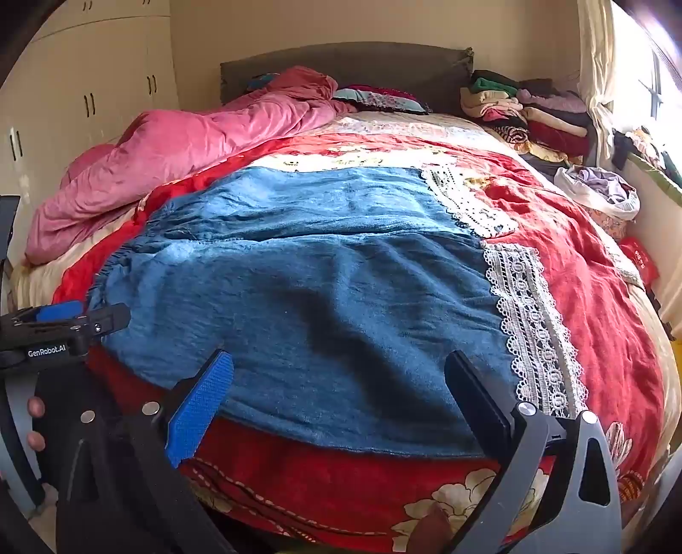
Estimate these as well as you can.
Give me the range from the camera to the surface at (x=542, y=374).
Roughly 13.6 cm
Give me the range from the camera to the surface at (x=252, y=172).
Roughly 36.0 cm
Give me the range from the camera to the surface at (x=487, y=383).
Roughly 7.7 cm
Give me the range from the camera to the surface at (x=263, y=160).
Roughly 45.2 cm
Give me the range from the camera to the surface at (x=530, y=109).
Roughly 104.1 cm
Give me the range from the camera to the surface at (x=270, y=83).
Roughly 135.2 cm
